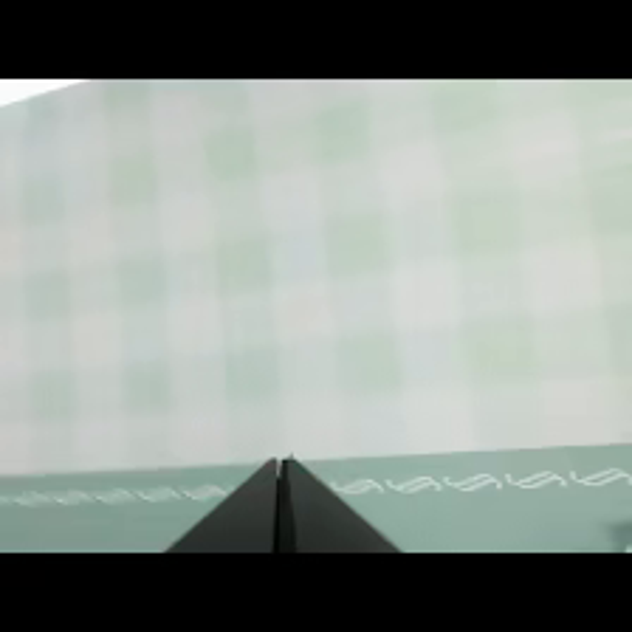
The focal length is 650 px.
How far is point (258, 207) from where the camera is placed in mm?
451

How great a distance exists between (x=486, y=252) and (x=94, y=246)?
28.1 centimetres

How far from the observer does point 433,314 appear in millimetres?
412

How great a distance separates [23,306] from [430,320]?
30.7 cm

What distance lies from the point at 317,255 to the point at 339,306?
3.8cm

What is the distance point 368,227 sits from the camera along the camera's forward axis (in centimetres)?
42.7

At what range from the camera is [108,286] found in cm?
48.0

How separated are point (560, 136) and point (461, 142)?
0.057 meters

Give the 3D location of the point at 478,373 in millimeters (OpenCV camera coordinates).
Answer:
(127, 14, 404)

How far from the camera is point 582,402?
0.387 metres

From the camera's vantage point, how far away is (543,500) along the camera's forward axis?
15.38 inches

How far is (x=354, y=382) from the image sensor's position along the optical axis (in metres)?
0.425

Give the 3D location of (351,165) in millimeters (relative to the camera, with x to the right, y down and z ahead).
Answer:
(51, -125, 433)

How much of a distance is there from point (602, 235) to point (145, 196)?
30.8 cm

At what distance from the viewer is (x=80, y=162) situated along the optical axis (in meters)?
0.497

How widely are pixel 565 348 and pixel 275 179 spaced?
0.219 metres

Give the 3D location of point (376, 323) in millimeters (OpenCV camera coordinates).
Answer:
(67, -18, 422)

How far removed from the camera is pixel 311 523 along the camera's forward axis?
145 millimetres
